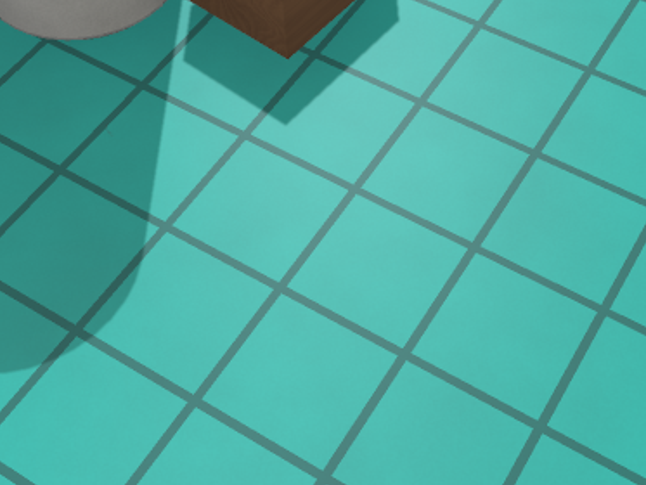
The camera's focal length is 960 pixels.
1. What's the z-distance of the spot at x=25, y=262 from the camera? I need it in millimeters. Return JSON.
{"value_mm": 266}
2. Given the spot at x=316, y=470 and the spot at x=442, y=243, return the one closer to the camera. Return JSON.
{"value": "spot at x=316, y=470"}
3. Where along the depth axis is the spot at x=14, y=186, counting from the camera? I need it in millimeters. Return JSON.
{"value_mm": 281}
4. Give me the range from the camera to the spot at x=200, y=290. I need it in millimeters. Return JSON.
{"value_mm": 259}
5. What depth does the camera see the spot at x=371, y=317 at? I need it in millimeters. Return JSON.
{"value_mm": 253}
6. what's the real distance the spot at x=371, y=317 to the spot at x=200, y=290
I need it in millimeters. Return JSON.
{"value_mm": 47}
7. What's the camera depth reading for the spot at x=231, y=278? I need it in millimeters. Return JSON.
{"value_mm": 261}
